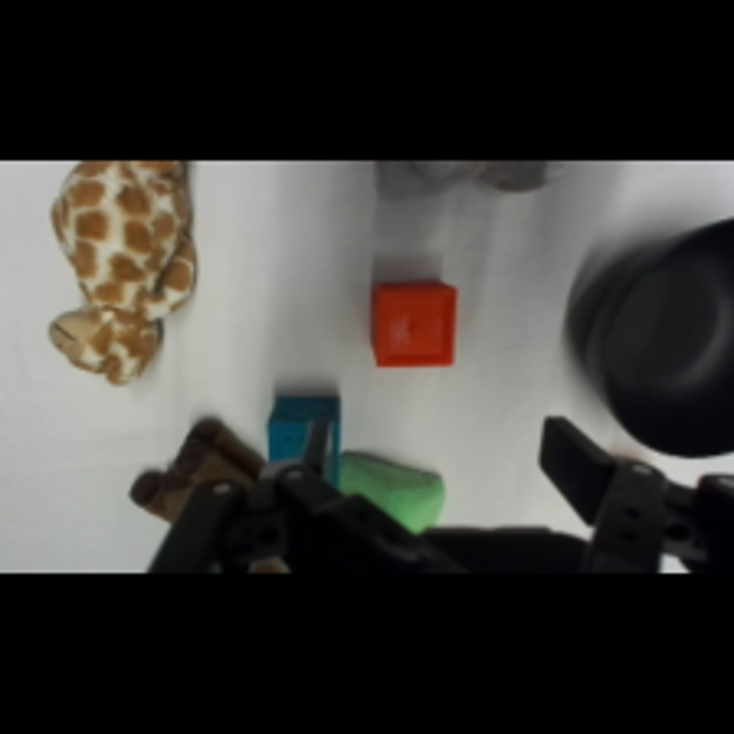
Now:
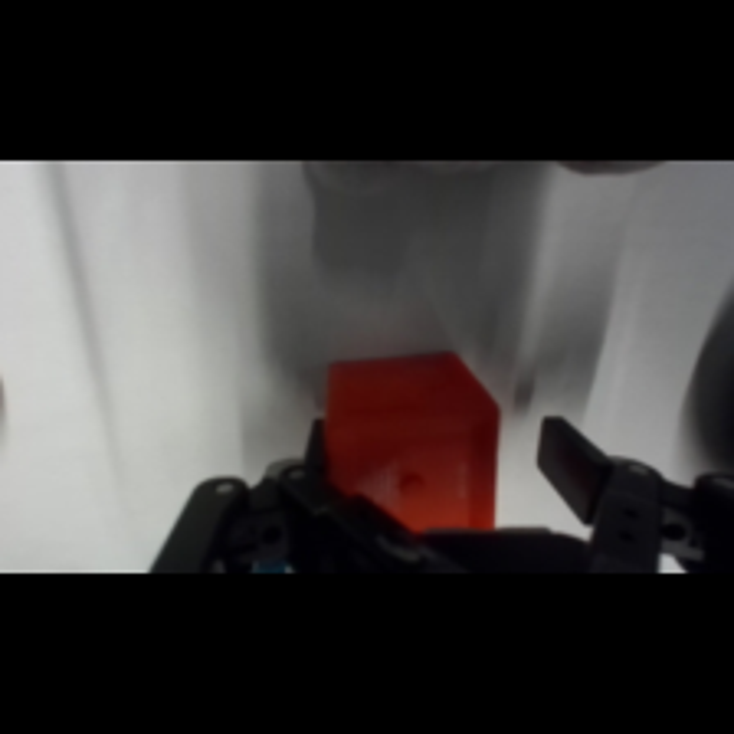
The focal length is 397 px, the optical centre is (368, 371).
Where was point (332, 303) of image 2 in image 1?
[381, 246]
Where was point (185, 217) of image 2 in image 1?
[315, 196]
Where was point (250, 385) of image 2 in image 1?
[333, 288]
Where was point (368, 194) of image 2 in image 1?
[405, 193]
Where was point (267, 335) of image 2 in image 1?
[345, 261]
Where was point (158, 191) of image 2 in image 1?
[305, 182]
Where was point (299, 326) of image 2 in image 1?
[363, 257]
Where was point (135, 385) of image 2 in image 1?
[272, 282]
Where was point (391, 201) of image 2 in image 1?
[416, 197]
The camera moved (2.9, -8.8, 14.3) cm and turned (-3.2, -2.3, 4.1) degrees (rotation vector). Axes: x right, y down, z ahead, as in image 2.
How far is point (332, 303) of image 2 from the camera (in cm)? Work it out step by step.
Same point in image 1: (381, 246)
Lens distortion: small
Without the rotation = (381, 246) rotated by (3.2, 2.3, -4.1) degrees = (387, 220)
Shift in y = 220 − 303 = -83 px
Pixels from centre = 220 − 371 = -151 px
Depth = (focal length × move down − pixels from centre × move ahead) ÷ shift = (397 × (-8.8) − (-151) × 14.3) ÷ (-83) = (-3493.6 − (-2159.3)) ÷ (-83) = -1334.3 ÷ (-83) = 16.1 cm
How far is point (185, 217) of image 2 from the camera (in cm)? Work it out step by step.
Same point in image 1: (315, 196)
Lens distortion: small
Without the rotation = (315, 196) rotated by (3.2, 2.3, -4.1) degrees = (317, 174)
Shift in x = 317 − 185 = 132 px
Pixels from centre = 317 − 368 = -51 px
Depth = (focal length × move right − pixels from centre × move ahead) ÷ shift = (397 × 2.9 − (-51) × 14.3) ÷ 132 = (1151.3 − (-729.3)) ÷ 132 = 1880.6 ÷ 132 = 14.2 cm
